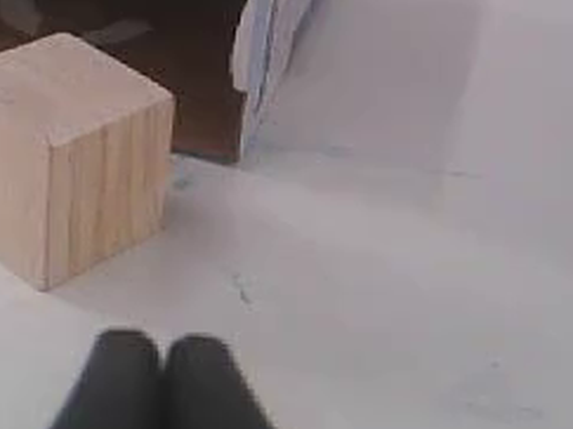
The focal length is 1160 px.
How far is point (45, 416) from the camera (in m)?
0.36
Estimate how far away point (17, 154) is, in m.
0.39
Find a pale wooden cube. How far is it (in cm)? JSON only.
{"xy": [55, 154], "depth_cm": 37.9}
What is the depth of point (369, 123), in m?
0.53
